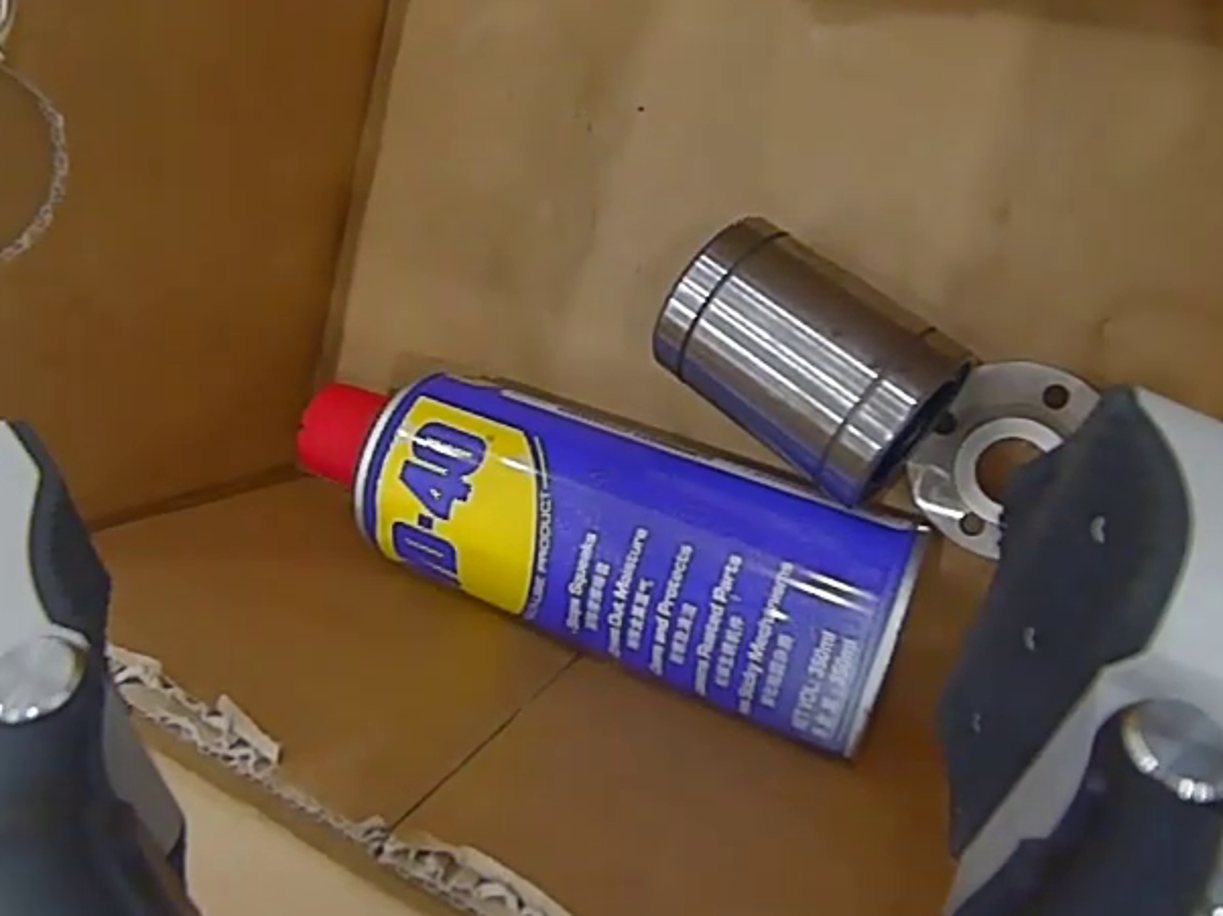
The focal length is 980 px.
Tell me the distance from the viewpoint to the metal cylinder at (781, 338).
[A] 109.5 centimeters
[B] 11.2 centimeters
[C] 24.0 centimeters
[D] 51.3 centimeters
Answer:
C
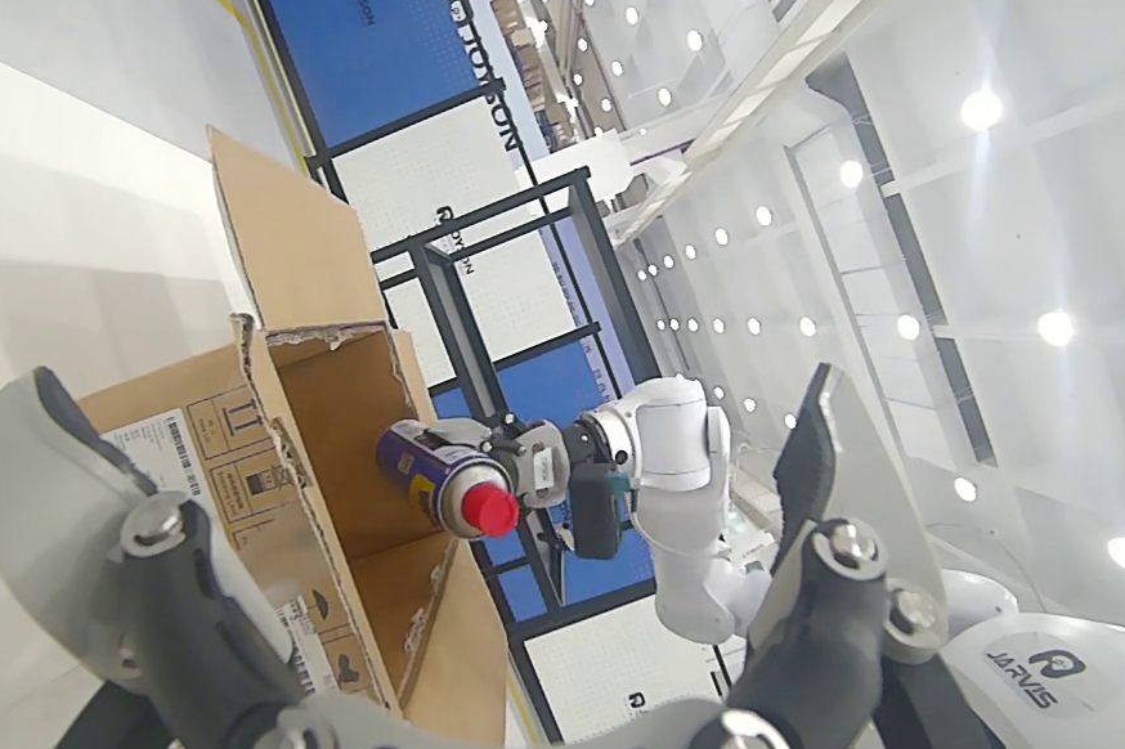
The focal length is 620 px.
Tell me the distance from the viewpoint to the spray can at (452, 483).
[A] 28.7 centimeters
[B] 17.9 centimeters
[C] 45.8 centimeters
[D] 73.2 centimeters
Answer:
C
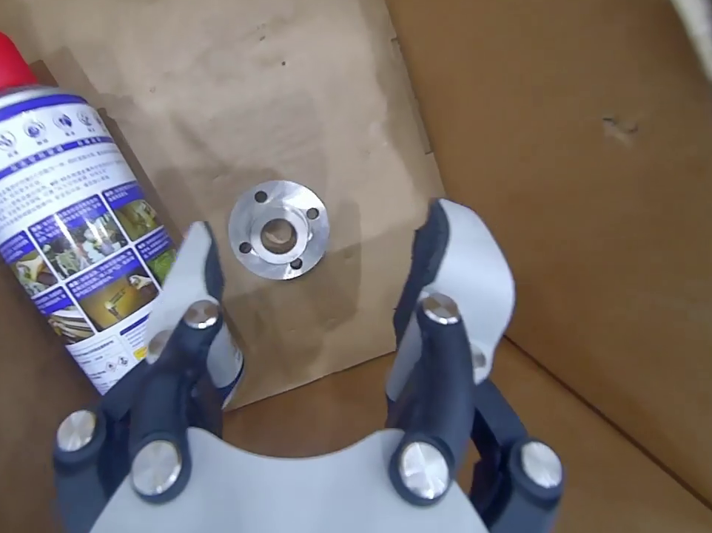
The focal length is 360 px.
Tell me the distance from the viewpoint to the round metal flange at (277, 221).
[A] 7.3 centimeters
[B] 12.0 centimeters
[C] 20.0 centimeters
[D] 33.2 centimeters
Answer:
C
